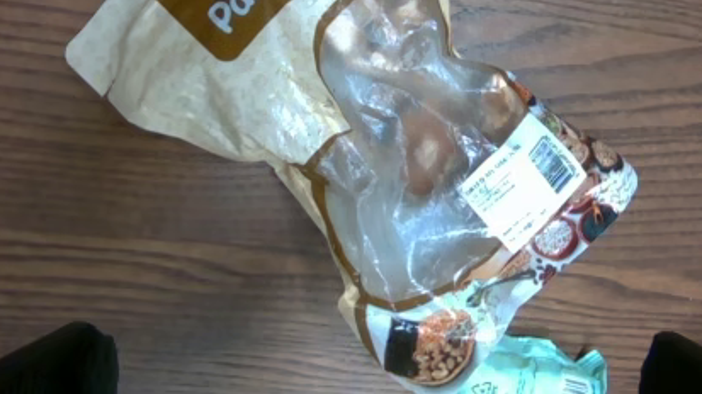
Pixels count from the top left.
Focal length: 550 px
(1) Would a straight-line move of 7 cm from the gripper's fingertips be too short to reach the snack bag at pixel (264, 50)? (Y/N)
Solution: Y
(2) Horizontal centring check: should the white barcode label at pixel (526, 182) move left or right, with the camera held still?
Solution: left
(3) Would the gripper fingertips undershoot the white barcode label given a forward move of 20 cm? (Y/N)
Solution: N
